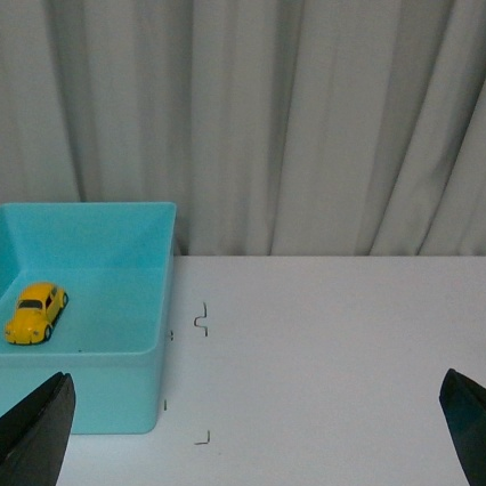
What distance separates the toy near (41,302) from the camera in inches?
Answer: 20.0 inches
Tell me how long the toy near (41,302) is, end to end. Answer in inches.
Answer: 3.0 inches
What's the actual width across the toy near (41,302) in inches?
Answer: 1.8 inches
